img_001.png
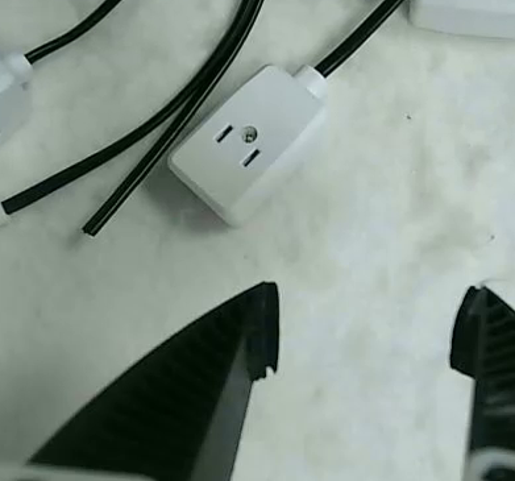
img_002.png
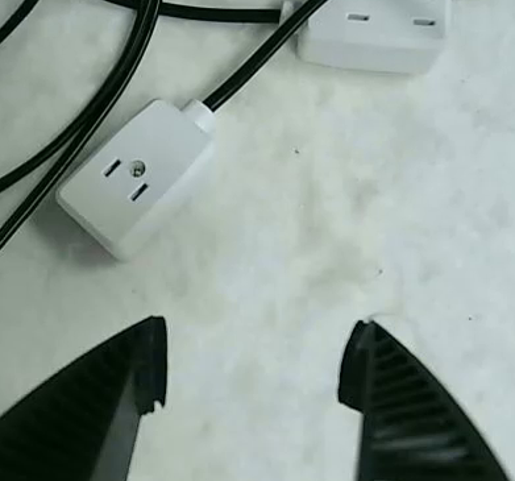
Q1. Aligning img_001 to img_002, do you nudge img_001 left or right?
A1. left

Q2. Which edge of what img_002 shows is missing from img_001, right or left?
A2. right

